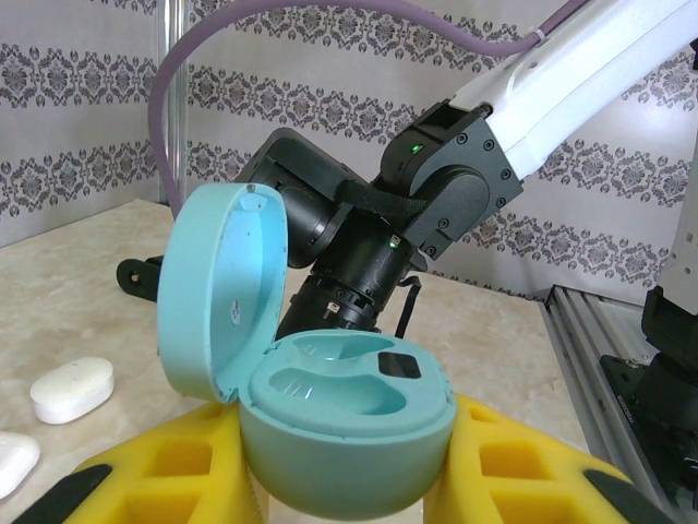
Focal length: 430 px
1. How far from the camera would you say the blue charging case at <339, 394> is in cm? Roughly is fine. Return JSON.
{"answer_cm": 8}
2. Where along the depth axis is the point at <476, 374>, counting from the camera in cm? Roughly is fine. Return JSON.
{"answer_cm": 46}
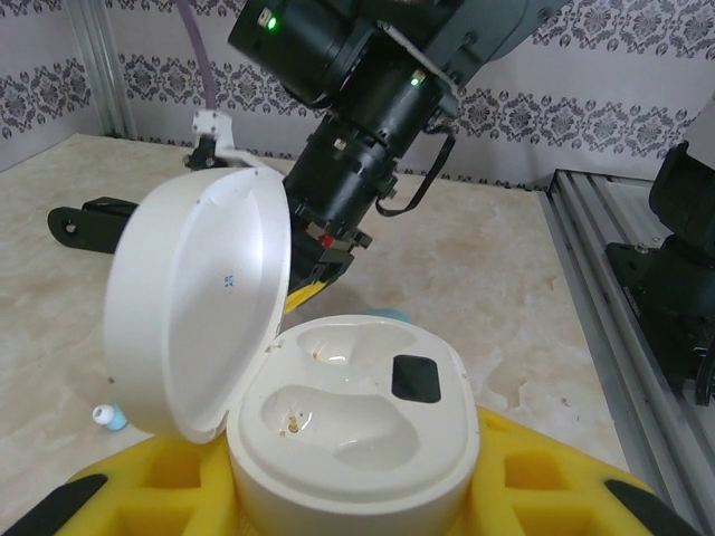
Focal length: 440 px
3. How far from the camera would you say the point at <517, 294> is in cm? Roughly is fine. Return JSON.
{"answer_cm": 42}
4. Where along the depth axis is the lid at <199, 299>, counting from the camera in cm? Roughly is fine. Return JSON.
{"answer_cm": 7}
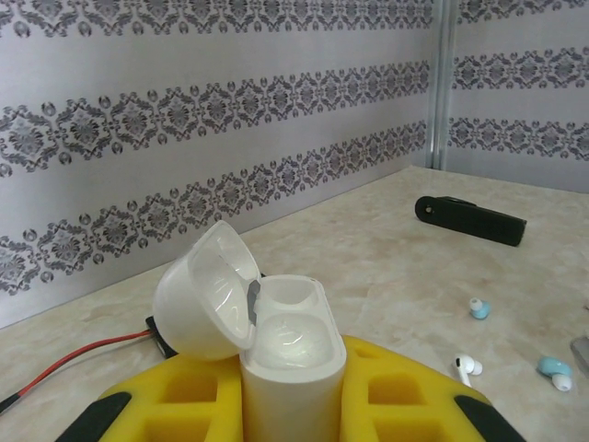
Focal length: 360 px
5. How far from the camera would you say the charging case at <293, 322> is in cm? Roughly is fine. Return JSON.
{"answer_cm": 8}
6. Where along the depth axis is the loose white bud at <467, 367>, counting from the camera in cm? Roughly is fine. Return JSON.
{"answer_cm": 30}
